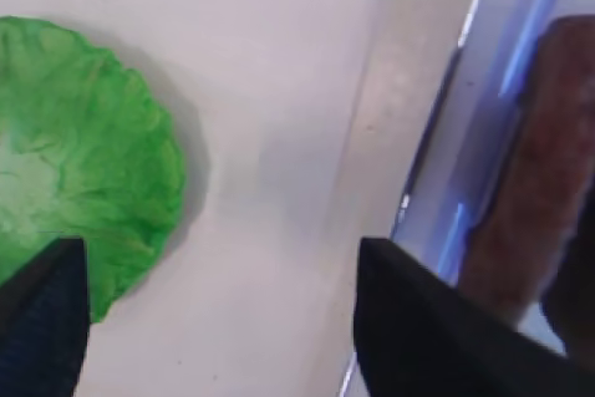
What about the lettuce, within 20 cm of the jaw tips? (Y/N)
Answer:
Y
